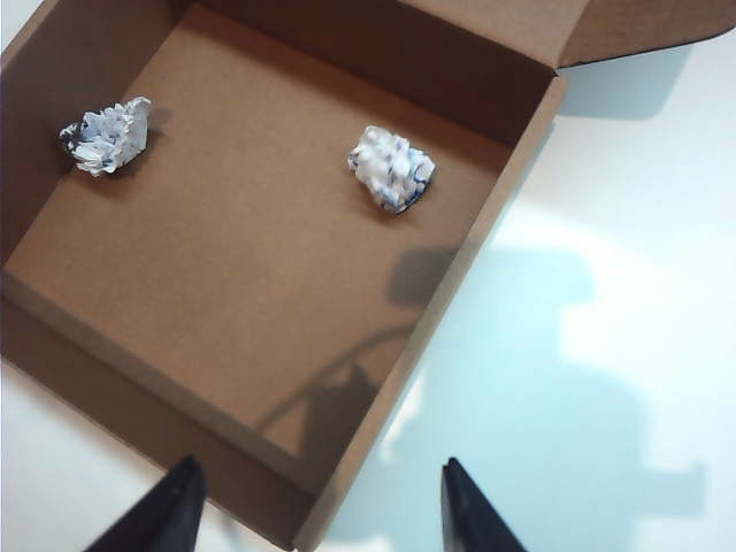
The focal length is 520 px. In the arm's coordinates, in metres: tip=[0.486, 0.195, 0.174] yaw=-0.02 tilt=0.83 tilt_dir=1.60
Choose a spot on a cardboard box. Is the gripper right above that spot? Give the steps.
Cardboard box: pixel (221, 299)
Spot straight below the gripper: (361, 455)
Offset right in the picture ~ -0.072 m
Offset up in the picture ~ 0.065 m
Picture right, in the arm's axes = (cos(yaw), sin(yaw)) = (cos(-0.02), sin(-0.02)) = (1.000, -0.020)
Picture up, in the arm's axes = (-sin(yaw), cos(yaw)) = (0.020, 1.000)
Move = offset right * picture right + offset up * picture up = -0.072 * (1.000, -0.020) + 0.065 * (0.020, 1.000) = (-0.071, 0.066) m
Goal = tip + move = (0.486, 0.195) + (-0.071, 0.066) = (0.415, 0.261) m
Length of the move = sqrt((-0.071)**2 + 0.066**2) = 0.097 m
Lined up (within 0.02 m)? 0.097 >= 0.02, so no
